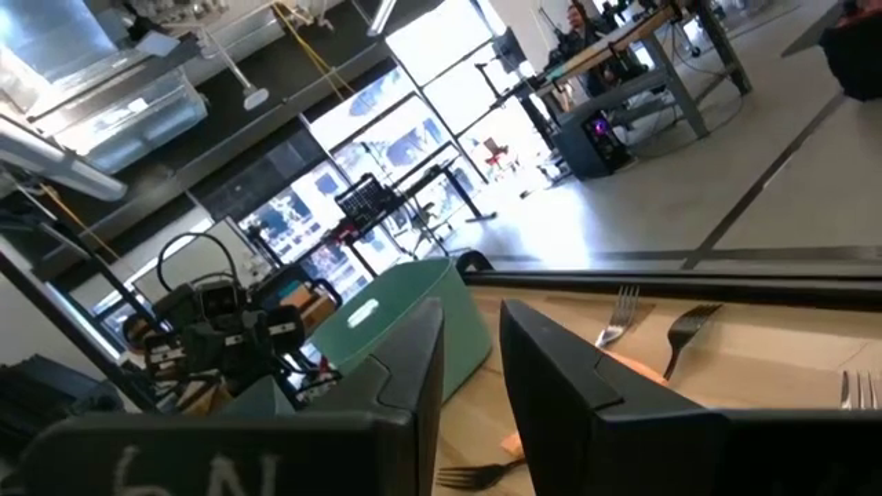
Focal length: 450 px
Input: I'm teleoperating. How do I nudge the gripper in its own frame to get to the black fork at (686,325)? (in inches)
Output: right: 7.3 inches, down: 5.0 inches, forward: 8.5 inches
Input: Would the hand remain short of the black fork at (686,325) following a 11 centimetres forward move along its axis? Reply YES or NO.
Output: YES
